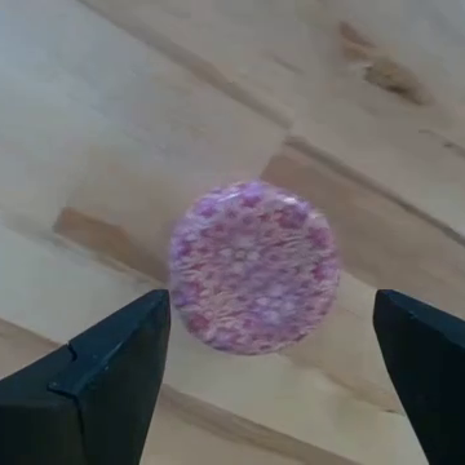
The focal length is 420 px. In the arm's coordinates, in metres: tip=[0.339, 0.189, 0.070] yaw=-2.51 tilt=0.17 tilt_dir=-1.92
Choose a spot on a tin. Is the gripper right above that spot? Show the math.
Tin: at (253, 266)
Spot straight below the gripper: (258, 261)
Gap right in the image ≈ -0.002 m
Gap up in the image ≈ -0.002 m
Image right, in the arm's axes = (cos(yaw), sin(yaw)) = (cos(-2.51), sin(-2.51)) = (-0.807, -0.590)
Image up, in the arm's axes = (-sin(yaw), cos(yaw)) = (0.590, -0.807)
Move = gap right × image right + gap up × image up = -0.002 × (-0.807, -0.590) + (-0.002) × (0.590, -0.807) = (0.000, 0.003) m
New position = tip + move = (0.339, 0.189) + (0.000, 0.003) = (0.339, 0.192) m
Length of the move = √(0.000² + 0.003²) = 0.003 m
Lined up (within 0.02 m)? 0.003 < 0.02, so yes
